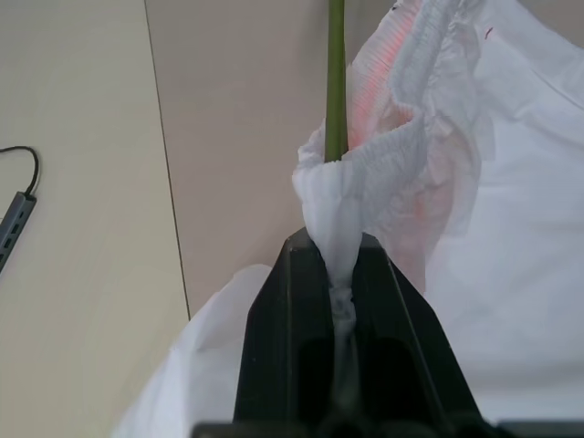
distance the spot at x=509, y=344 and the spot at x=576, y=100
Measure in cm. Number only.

14.6

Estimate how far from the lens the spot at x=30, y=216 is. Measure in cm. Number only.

41.0

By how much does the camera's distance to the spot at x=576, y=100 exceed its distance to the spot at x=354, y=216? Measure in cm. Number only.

13.3

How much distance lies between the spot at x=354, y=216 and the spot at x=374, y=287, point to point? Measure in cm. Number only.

1.4

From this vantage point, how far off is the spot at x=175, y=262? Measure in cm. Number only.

30.2

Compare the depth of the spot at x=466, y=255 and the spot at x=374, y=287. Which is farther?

spot at x=466, y=255

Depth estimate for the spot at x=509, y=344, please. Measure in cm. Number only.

20.2

